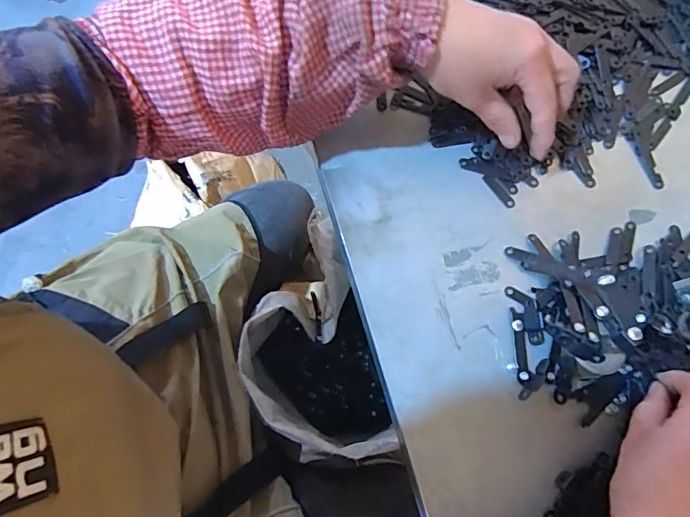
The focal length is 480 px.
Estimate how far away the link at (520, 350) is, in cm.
35.0
